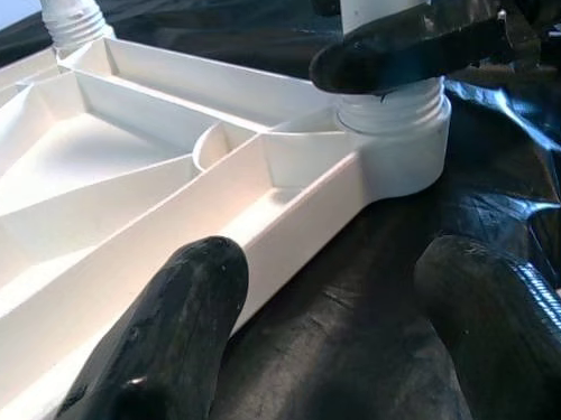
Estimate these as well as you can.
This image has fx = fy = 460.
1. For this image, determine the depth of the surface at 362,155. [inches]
~7.1 in
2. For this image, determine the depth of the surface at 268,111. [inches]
~9.4 in
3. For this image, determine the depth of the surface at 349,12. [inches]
~6.6 in
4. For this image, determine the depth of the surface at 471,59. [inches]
~6.2 in
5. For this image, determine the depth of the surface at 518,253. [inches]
~6.5 in
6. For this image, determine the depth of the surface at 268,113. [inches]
~9.4 in
